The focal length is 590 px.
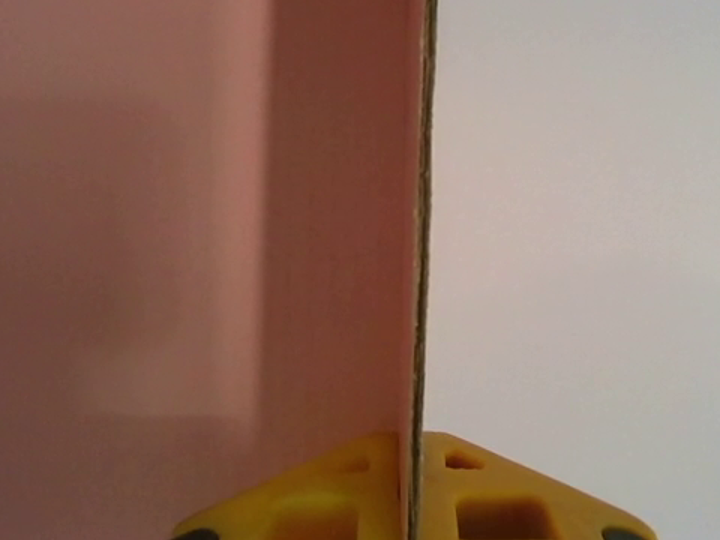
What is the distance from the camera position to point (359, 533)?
6.6cm

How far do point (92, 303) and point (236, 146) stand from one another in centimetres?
3.4

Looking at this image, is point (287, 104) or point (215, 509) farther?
point (287, 104)

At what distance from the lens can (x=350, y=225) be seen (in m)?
0.096

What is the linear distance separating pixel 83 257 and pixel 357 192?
4.4cm

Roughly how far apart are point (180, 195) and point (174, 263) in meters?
0.011

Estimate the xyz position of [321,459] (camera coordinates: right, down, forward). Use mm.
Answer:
(-5, 27, 84)

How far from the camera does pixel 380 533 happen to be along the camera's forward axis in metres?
0.065

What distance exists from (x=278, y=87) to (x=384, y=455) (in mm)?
59

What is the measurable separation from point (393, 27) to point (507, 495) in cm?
7.1

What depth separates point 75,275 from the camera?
0.095m

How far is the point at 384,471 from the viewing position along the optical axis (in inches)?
3.13

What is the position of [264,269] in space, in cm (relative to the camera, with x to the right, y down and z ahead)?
(-1.5, 0.0, 9.7)

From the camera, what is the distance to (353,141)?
94 mm

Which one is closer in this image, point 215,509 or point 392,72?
point 215,509

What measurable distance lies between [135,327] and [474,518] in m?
0.059

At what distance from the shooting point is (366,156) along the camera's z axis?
0.094 m

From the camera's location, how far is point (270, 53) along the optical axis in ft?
0.310

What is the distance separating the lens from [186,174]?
0.095m

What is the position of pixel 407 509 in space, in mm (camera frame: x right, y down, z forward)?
(6, 28, 69)
